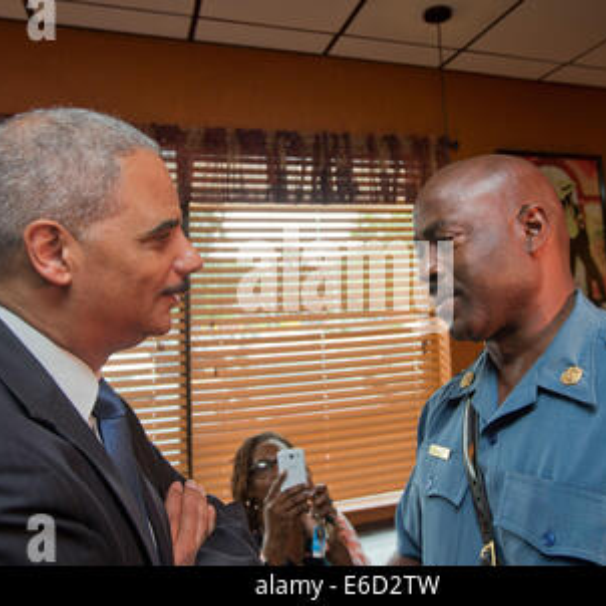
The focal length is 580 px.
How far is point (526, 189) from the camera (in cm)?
104.5
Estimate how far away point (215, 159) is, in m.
2.491
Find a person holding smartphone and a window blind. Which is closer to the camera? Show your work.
Person holding smartphone: at (289, 510), depth ≈ 174.7 cm
Window blind: at (312, 340), depth ≈ 240.7 cm
Depths: 174.7 < 240.7
Answer: person holding smartphone
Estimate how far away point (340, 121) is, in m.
2.919
